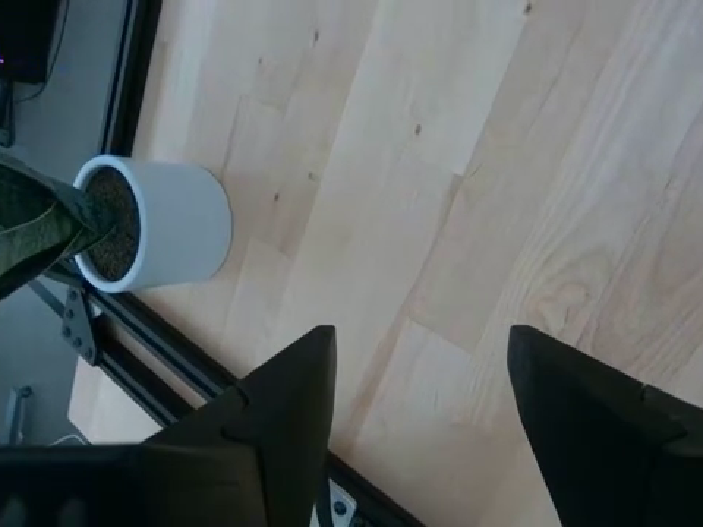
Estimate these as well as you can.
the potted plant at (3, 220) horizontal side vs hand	Left
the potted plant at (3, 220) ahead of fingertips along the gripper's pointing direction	0.140 meters
